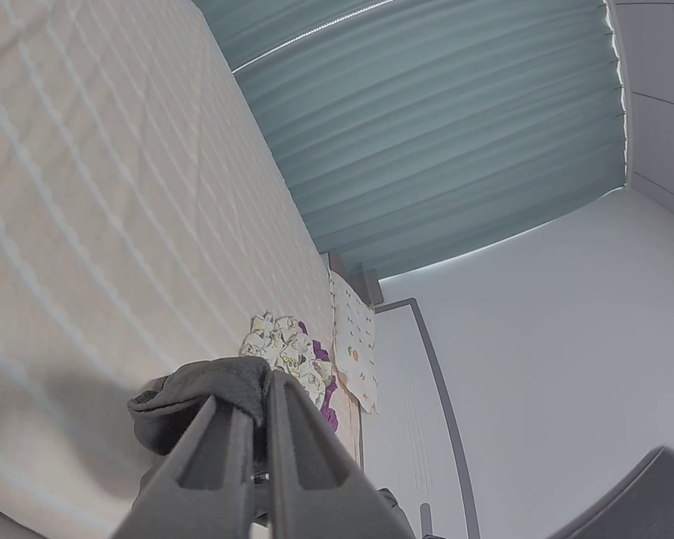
Q: Point (x=327, y=53): less than 2 feet from camera? Answer yes or no.
A: no
Q: What's the distance between point (x=327, y=53) and point (x=483, y=122)? Reply in plain English.
A: About 3.3 feet apart.
Q: Need depth of point (x=382, y=27) from the camera. Reply in plain English.
A: Point (x=382, y=27) sits about 4.1 feet away.
Q: Which lies at the greater depth: point (x=500, y=246) or point (x=379, y=79)? Reply in plain English.
A: I'd go with point (x=500, y=246).
Q: Say the depth of point (x=398, y=401). Reply in plain English.
A: Point (x=398, y=401) sits about 4.6 feet away.
